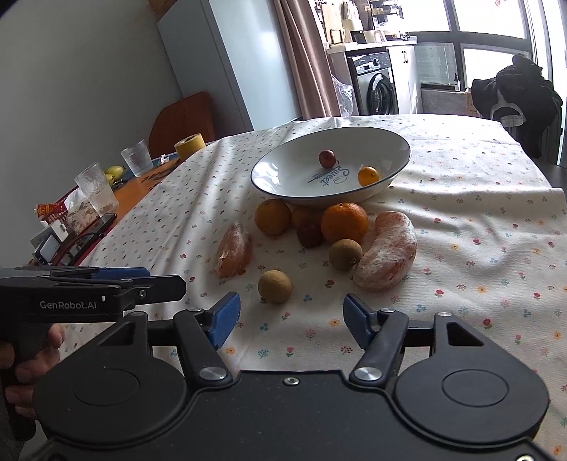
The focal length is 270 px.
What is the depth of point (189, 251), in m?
0.297
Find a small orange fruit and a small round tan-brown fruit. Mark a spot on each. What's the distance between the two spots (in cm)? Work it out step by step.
Small orange fruit: at (369, 175), depth ≈ 28.2 cm
Small round tan-brown fruit: at (274, 285), depth ≈ 20.3 cm
Offset across the image ≈ 14.5 cm
Depth offset = 28.2 - 20.3 = 7.9 cm
Straight-line distance = √(offset across the image² + depth offset²) = √(14.5² + 7.9²) = 16.5 cm
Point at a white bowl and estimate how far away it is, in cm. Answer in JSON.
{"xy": [290, 173], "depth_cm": 37.0}
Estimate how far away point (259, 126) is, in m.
1.122
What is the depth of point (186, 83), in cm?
118.3
